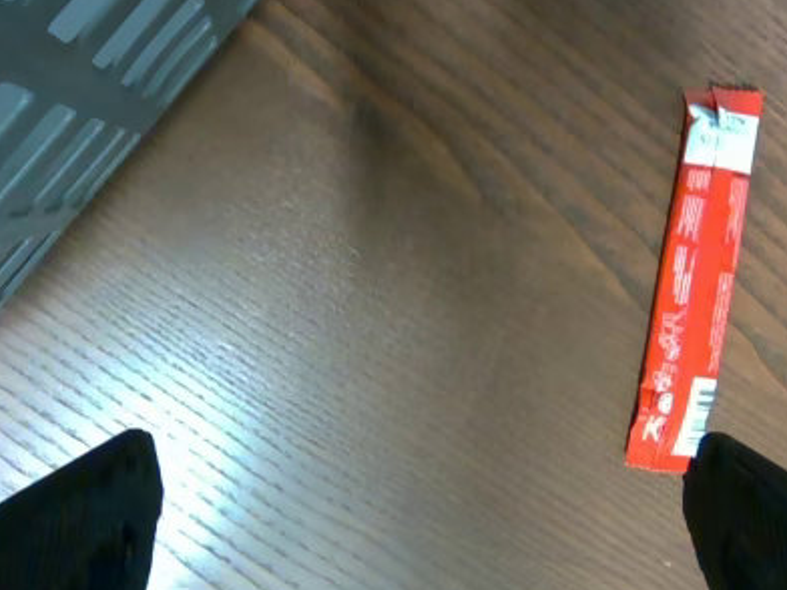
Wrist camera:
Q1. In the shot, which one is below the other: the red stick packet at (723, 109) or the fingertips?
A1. The fingertips appear below the red stick packet at (723, 109) in the shot.

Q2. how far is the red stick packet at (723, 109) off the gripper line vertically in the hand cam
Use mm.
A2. Nudge it 4 mm up.

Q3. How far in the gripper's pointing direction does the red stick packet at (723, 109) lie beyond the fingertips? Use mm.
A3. About 189 mm along the axis.

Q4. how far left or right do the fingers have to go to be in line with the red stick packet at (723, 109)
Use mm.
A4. 124 mm to the right or so.

